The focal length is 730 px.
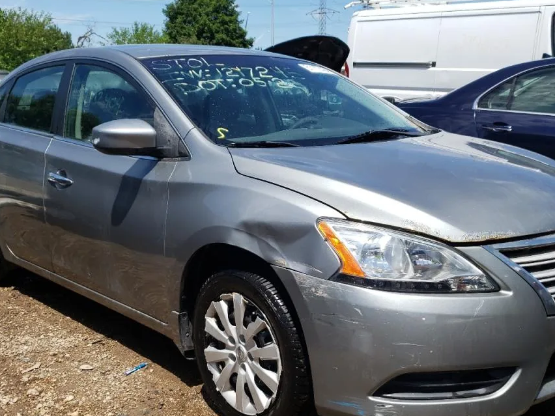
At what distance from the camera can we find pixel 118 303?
3784 mm

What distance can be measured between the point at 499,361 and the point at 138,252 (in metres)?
1.78

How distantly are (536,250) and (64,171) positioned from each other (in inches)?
101

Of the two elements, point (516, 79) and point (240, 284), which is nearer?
point (240, 284)

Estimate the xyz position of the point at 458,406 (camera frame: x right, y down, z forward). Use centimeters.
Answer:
(66, 72, 258)

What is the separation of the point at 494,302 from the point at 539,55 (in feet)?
24.2

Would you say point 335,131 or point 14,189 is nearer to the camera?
point 335,131

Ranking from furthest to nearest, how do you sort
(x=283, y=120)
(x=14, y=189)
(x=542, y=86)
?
(x=542, y=86), (x=14, y=189), (x=283, y=120)

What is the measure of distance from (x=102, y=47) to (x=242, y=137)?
134cm

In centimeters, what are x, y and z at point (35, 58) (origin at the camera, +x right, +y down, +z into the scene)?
(-167, -103, 510)

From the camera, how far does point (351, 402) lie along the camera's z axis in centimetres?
264

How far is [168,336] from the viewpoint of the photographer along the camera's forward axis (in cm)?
349

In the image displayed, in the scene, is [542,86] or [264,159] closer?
[264,159]

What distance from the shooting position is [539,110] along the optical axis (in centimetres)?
605

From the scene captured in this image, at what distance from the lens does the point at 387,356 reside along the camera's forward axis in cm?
254

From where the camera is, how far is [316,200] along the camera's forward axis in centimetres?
278

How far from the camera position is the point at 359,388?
2613mm

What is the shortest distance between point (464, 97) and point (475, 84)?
0.50ft

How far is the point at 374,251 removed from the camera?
2.61 metres

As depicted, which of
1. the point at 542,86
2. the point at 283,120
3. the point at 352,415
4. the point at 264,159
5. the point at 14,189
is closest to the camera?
the point at 352,415

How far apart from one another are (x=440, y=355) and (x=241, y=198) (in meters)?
1.03

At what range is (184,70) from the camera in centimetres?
385

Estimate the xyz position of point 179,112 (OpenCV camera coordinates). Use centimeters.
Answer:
(-47, -45, 349)
